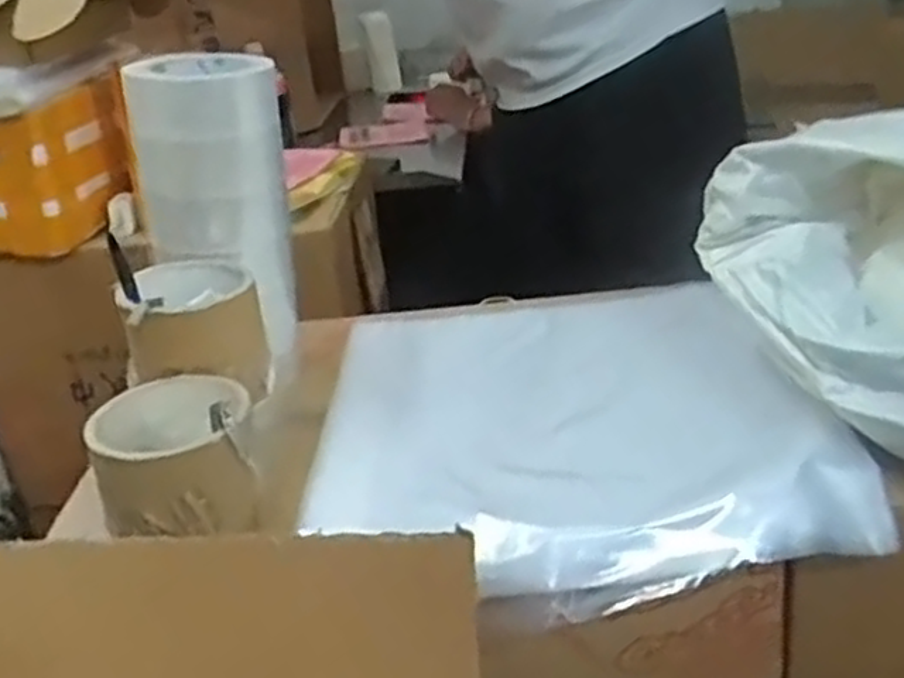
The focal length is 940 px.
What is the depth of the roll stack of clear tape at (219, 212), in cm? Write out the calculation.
Edges: (243, 54), (271, 388)
Actual span ≈ 28.4 cm
Apparent span = √((271 − 243)² + (388 − 54)²) = 335 px
Depth = focal length × actual span ÷ apparent span = 940 × 28.4 ÷ 335 = 79.7 cm
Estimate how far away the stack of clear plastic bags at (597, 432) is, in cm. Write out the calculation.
Edges: (299, 529), (881, 472)
Actual span ≈ 46.9 cm
Apparent span = √((881 − 299)² + (529 − 472)²) = 585 px
Depth = focal length × actual span ÷ apparent span = 940 × 46.9 ÷ 585 = 75.4 cm
